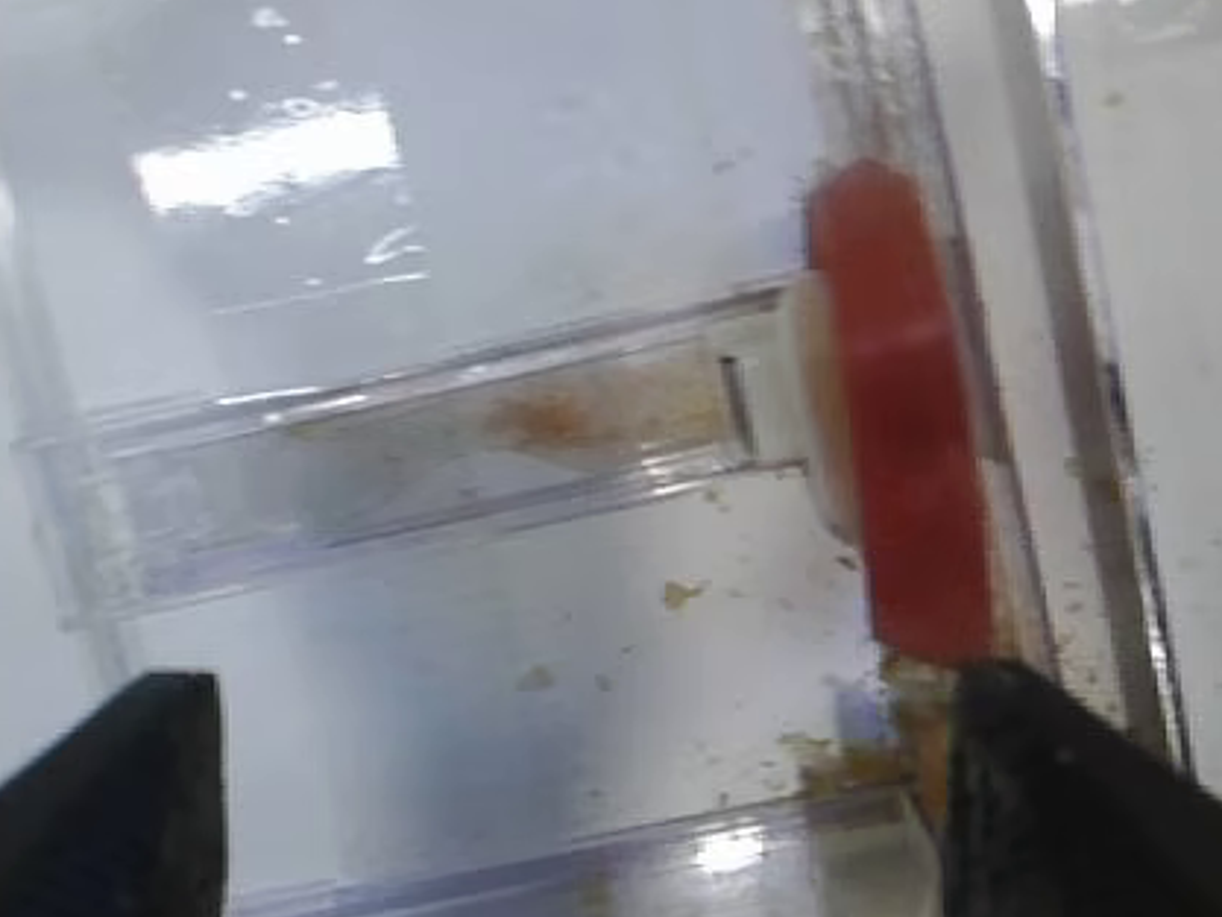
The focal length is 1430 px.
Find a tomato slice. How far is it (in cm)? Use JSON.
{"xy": [868, 232], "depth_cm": 21.1}
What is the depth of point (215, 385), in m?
0.280
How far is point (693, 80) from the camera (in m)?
0.271
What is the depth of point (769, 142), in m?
0.272
